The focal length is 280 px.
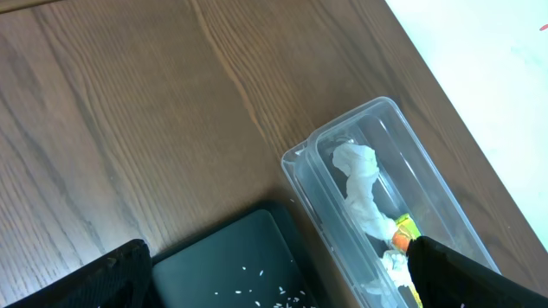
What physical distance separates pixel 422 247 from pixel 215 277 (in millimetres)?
302

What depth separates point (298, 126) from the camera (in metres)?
0.42

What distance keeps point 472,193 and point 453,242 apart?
0.16 meters

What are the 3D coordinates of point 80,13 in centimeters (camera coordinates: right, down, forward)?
(-26.2, -19.0, 37.9)

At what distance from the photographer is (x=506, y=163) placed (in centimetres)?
47.7

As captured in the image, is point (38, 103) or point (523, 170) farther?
point (523, 170)

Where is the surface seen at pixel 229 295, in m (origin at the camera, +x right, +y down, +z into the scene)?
(-0.053, 0.169, 0.335)

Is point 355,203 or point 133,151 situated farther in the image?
point 355,203

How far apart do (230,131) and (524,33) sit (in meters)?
0.43

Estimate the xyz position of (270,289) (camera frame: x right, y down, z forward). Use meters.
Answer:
(-0.004, 0.169, 0.349)

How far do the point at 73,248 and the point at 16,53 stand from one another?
250 millimetres

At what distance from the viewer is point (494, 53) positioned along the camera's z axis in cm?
42.1

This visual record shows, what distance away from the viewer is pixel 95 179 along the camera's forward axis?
0.33 meters

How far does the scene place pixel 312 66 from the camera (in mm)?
454

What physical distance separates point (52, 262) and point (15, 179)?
0.335 feet

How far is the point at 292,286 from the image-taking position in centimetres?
35.6

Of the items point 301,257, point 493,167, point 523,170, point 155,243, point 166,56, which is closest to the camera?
point 155,243

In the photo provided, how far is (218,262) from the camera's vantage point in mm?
341

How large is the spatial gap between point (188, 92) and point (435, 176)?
34.0 cm

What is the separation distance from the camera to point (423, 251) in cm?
8.2

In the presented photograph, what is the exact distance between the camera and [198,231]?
348 millimetres

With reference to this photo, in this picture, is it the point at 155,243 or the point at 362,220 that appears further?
the point at 362,220

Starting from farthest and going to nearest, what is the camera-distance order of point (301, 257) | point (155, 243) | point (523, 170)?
1. point (523, 170)
2. point (301, 257)
3. point (155, 243)
